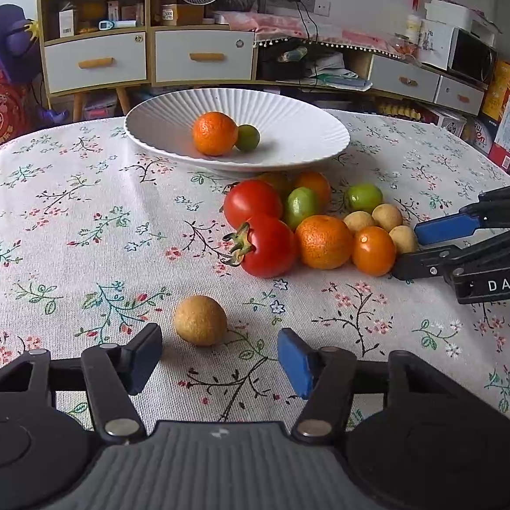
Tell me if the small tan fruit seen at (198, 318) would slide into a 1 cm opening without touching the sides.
Nope.
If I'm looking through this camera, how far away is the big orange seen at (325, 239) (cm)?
18.4 cm.
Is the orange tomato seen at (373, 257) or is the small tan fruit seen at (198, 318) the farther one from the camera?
The orange tomato.
